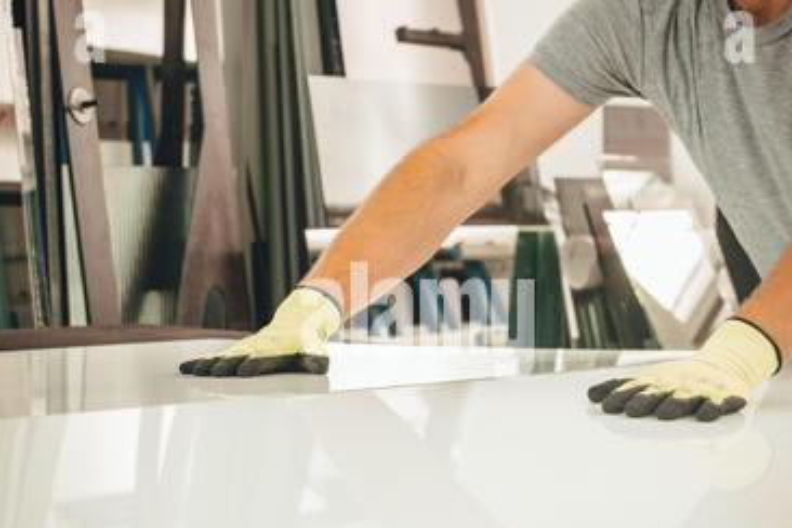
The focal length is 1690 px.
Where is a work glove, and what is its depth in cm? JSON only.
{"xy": [697, 379], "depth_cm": 182.9}
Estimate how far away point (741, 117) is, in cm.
221.9
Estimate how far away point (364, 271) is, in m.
2.277
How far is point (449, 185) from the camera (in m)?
2.328
